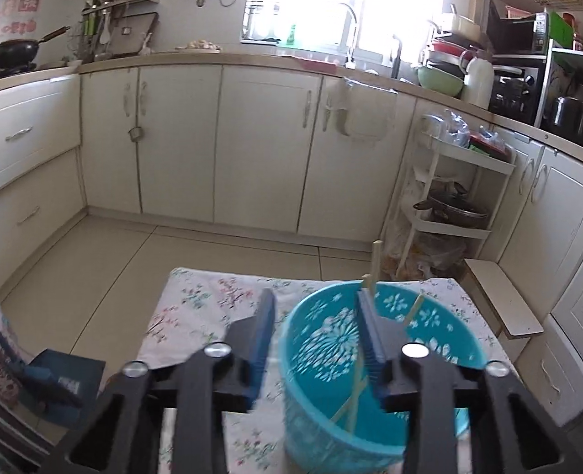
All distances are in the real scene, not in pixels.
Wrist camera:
point (265, 76)–point (137, 285) distance: 35.2 inches
point (282, 244) distance from viewpoint: 50.1 inches
point (431, 101) observed depth: 35.4 inches
real distance point (282, 242) to point (298, 144): 18.0 inches
nearer to lens (point (304, 153) / point (282, 242)): Point (304, 153)
real distance point (304, 153) to point (282, 244): 17.0 inches
